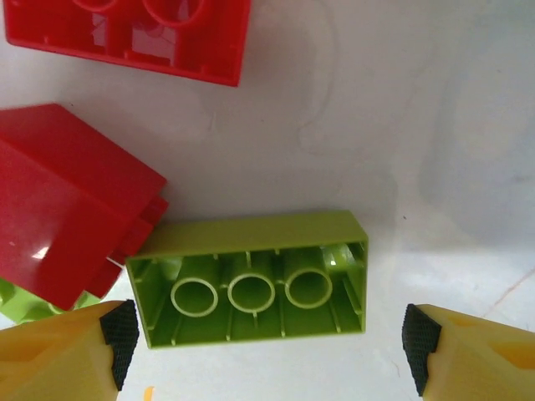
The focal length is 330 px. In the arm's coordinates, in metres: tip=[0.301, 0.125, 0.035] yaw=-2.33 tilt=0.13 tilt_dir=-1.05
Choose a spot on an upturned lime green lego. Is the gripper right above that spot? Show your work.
Upturned lime green lego: pixel (251, 279)
Where the gripper would land: (270, 310)
Gap right in the image ~ -0.005 m
Gap up in the image ~ 0.009 m
Image right, in the arm's axes = (cos(yaw), sin(yaw)) = (cos(-2.33), sin(-2.33)) = (-0.688, -0.725)
Image up, in the arm's axes = (-sin(yaw), cos(yaw)) = (0.725, -0.688)
Move = gap right * image right + gap up * image up = -0.005 * (-0.688, -0.725) + 0.009 * (0.725, -0.688) = (0.010, -0.003) m
Goal = tip + move = (0.301, 0.125) + (0.010, -0.003) = (0.311, 0.122) m
Length of the move = sqrt(0.010**2 + (-0.003)**2) = 0.010 m
Lined up (within 0.02 m)? 0.010 < 0.02, so yes
